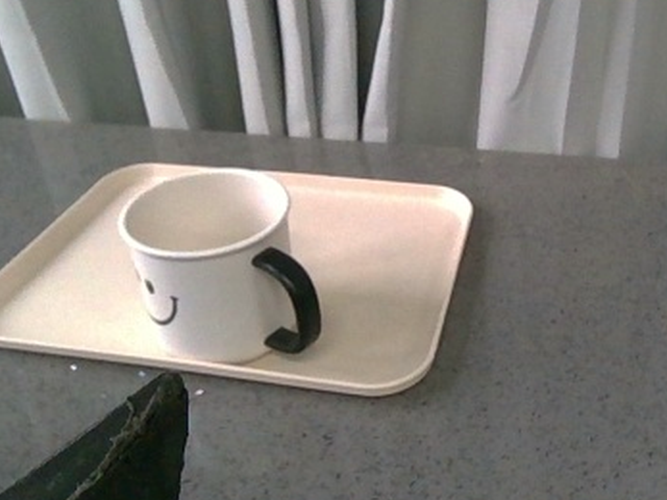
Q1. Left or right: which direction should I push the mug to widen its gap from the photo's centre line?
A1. left

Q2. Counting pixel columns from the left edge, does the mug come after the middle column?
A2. no

